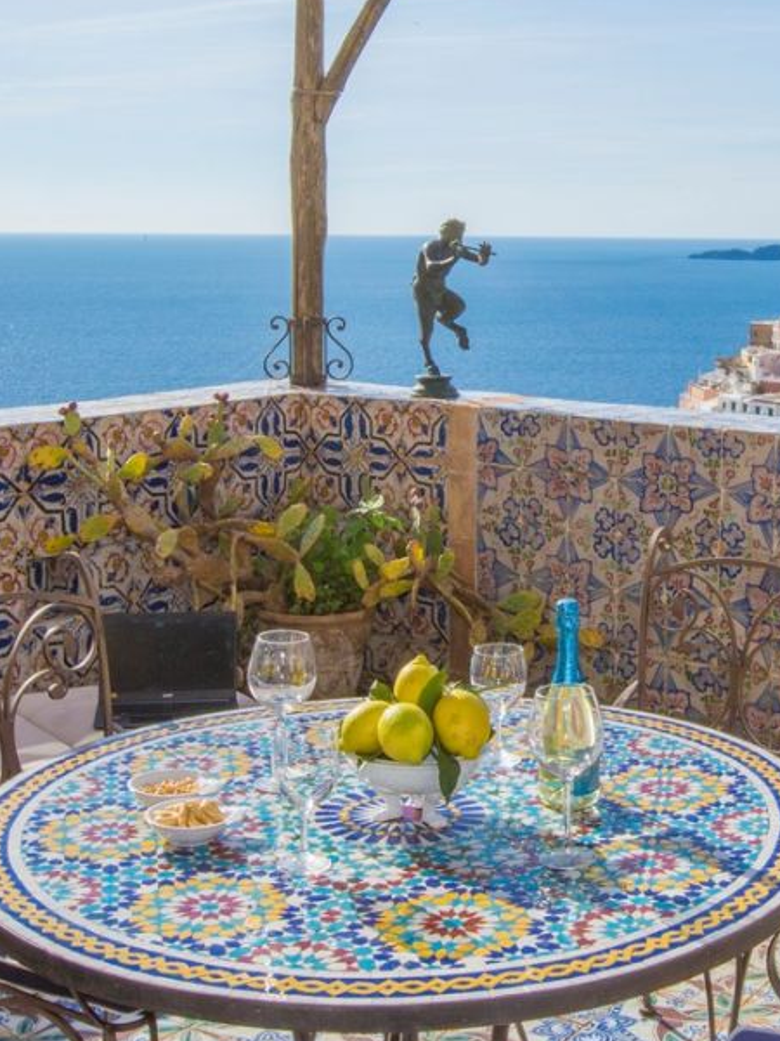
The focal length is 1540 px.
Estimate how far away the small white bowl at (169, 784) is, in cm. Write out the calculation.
Edges: (133, 796), (221, 780)
True span ≈ 11.6 cm
Apparent span = √((221 − 133)² + (796 − 780)²) = 89 px
Depth = focal length × true span / apparent span = 1540 × 11.6 / 89 = 200.7 cm
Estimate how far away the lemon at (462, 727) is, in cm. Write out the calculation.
Edges: (460, 686), (460, 759)
True span ≈ 8.8 cm
Apparent span = 759 − 686 = 73 px
Depth = focal length × true span / apparent span = 1540 × 8.8 / 73 = 185.6 cm
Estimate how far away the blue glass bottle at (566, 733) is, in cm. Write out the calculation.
Edges: (574, 598), (563, 839)
True span ≈ 29.3 cm
Apparent span = √((574 − 563)² + (839 − 598)²) = 241 px
Depth = focal length × true span / apparent span = 1540 × 29.3 / 241 = 187.2 cm
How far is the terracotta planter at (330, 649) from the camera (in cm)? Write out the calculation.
Edges: (257, 629), (372, 629)
True span ≈ 30.8 cm
Apparent span = 372 − 257 = 115 px
Depth = focal length × true span / apparent span = 1540 × 30.8 / 115 = 412.5 cm
